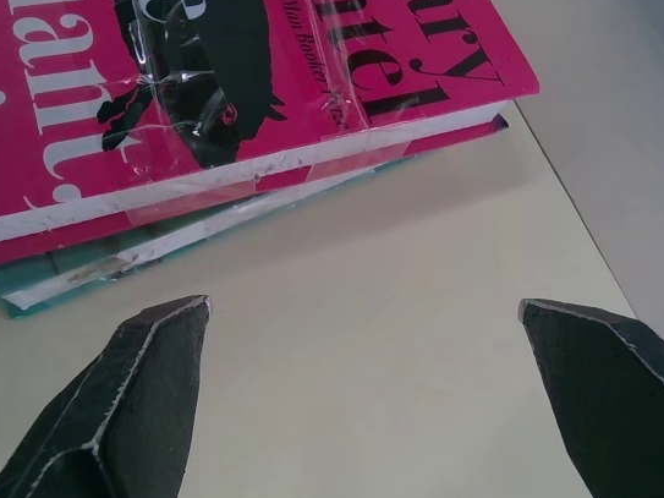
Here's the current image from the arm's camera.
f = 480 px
Operator: For this image, determine the depth of point (36, 266). (in cm) Round it.
Robot: I'd estimate 17 centimeters.
Operator: How much more remote from the camera is point (472, 181) than point (193, 388) in cm? Round it.
Robot: Close to 16 centimeters.
Operator: How far is point (362, 217) from where the picture was taken in cm? Round it.
Robot: Maybe 23 centimeters.
Operator: Assess if point (339, 34) is at a larger distance from the camera than point (461, 190).
Robot: No.
